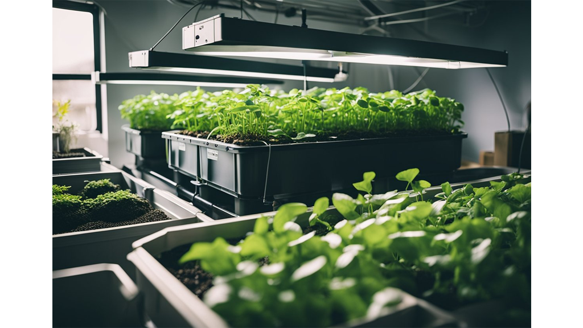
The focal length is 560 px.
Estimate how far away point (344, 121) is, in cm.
251.0
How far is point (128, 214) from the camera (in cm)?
210.9
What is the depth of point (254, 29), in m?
1.54
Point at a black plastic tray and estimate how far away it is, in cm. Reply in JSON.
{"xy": [307, 162], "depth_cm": 206.4}
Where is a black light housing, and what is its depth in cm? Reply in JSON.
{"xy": [327, 46], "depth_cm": 167.6}
